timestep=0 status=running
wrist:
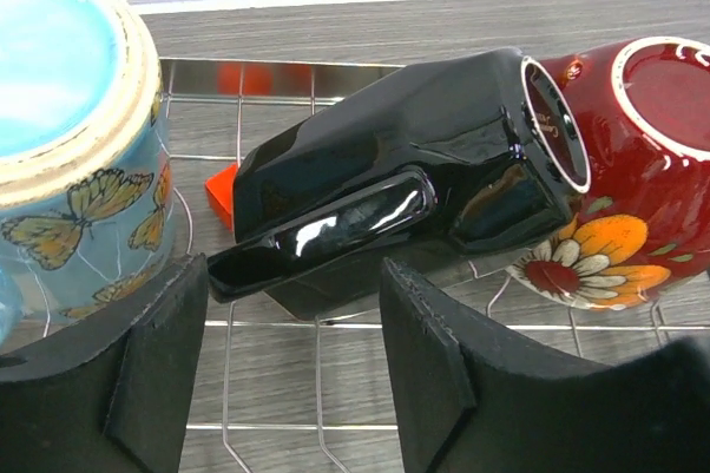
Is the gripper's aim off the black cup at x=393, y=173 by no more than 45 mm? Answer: yes
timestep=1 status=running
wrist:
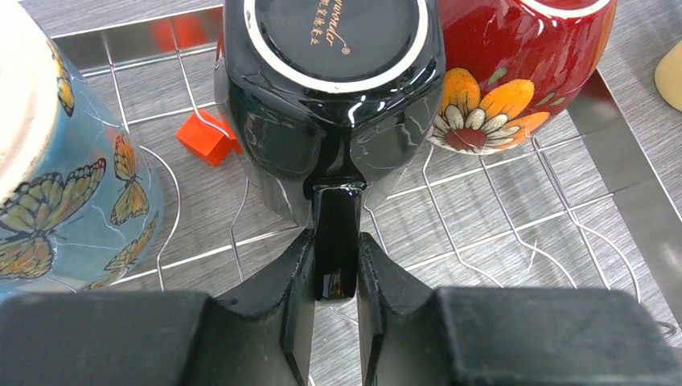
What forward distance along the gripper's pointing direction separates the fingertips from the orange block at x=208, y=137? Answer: 85 mm
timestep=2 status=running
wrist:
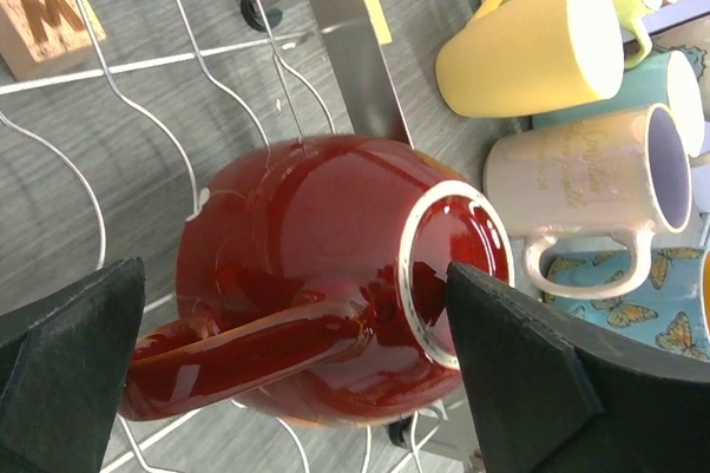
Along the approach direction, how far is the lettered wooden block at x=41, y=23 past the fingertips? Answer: 83 mm
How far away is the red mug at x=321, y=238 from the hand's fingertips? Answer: 16 mm
